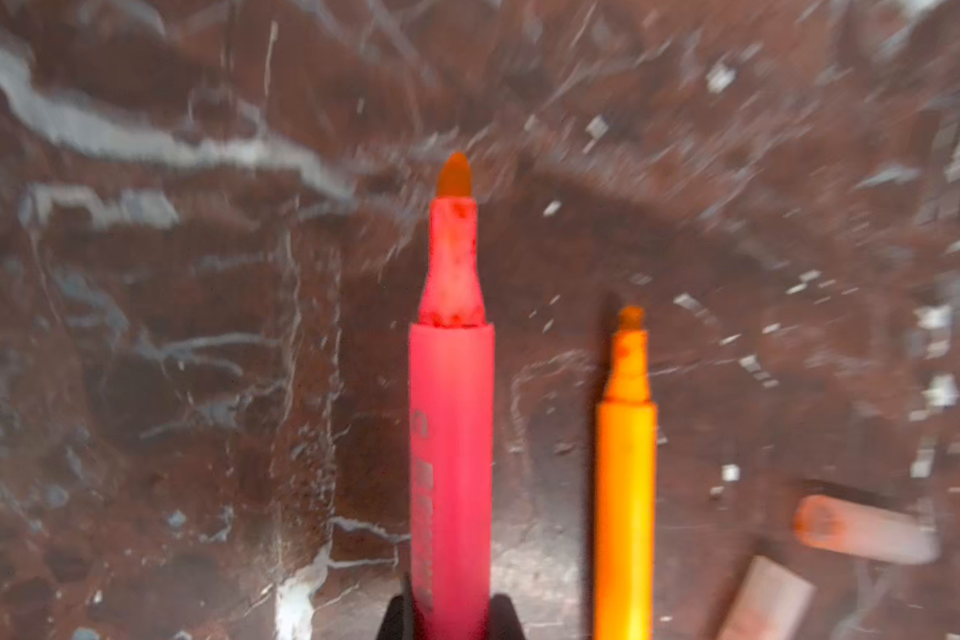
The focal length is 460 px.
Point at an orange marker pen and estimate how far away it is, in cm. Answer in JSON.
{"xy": [625, 413], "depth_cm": 12.8}
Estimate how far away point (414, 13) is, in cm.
12.4
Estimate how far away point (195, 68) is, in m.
0.117
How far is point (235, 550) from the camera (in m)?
0.127
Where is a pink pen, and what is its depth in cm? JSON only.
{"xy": [453, 340], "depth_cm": 7.5}
